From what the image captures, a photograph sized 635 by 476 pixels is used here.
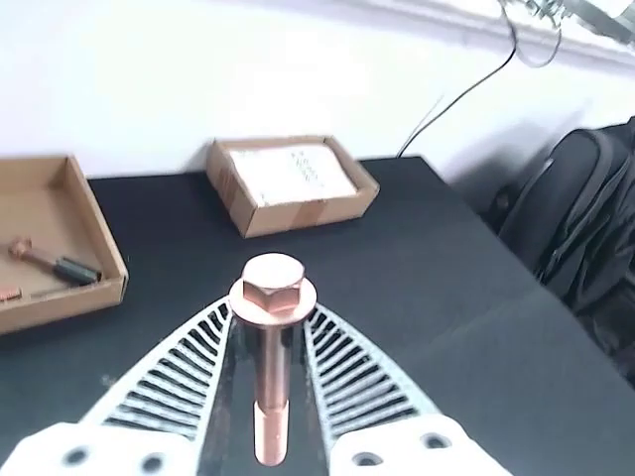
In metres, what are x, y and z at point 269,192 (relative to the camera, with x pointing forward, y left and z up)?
(0.540, 0.048, 0.045)

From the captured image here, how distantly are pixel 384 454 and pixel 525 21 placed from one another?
801mm

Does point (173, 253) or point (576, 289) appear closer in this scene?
point (173, 253)

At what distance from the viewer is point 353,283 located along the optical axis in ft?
1.828

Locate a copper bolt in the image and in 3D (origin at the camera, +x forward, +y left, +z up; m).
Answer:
(272, 290), at (0.111, 0.009, -0.015)

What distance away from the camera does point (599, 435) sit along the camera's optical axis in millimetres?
554

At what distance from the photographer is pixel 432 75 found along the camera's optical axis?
2.259 feet

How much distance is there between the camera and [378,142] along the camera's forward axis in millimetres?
742

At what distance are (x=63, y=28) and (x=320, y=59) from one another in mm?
287

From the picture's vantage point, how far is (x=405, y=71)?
2.137ft

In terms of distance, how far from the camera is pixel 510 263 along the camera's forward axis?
0.745 meters

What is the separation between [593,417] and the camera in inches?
22.50

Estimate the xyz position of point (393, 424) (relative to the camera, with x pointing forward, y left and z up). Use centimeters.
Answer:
(7.9, -1.5, -3.4)

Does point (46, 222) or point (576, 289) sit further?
point (576, 289)

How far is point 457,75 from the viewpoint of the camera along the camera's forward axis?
72.5 cm

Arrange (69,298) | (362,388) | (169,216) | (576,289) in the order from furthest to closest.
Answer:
(576,289) > (169,216) > (69,298) > (362,388)

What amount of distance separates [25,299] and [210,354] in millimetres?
313

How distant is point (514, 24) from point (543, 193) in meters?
0.337
